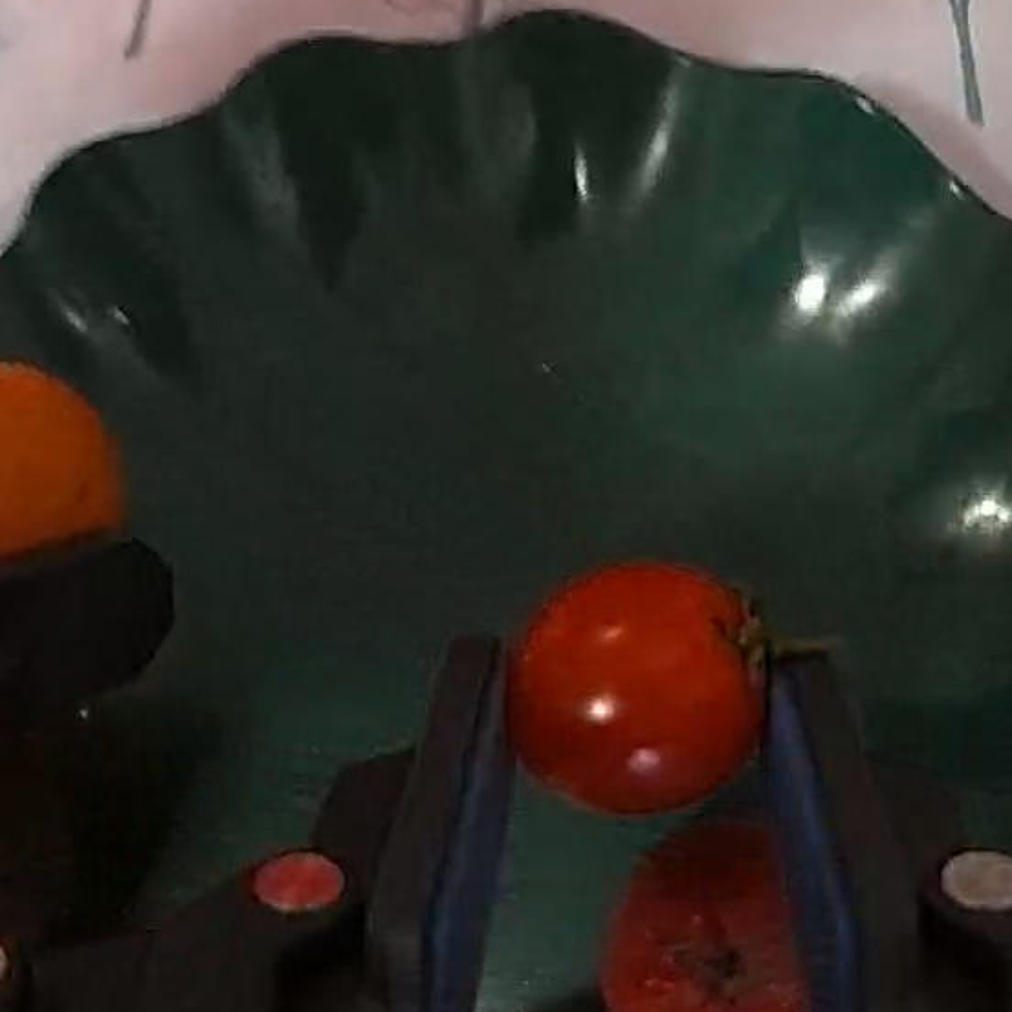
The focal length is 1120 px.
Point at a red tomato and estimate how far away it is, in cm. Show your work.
Pixel: (637, 682)
Endpoints: (635, 561), (635, 816)
Size in pixels = 816 - 561 = 255 px
Actual size ~ 2.7 cm
Depth = focal length * actual size / size in pixels = 1120 * 2.7 / 255 = 11.9 cm
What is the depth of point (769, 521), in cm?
15.2
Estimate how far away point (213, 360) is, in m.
0.178
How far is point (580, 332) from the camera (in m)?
0.166
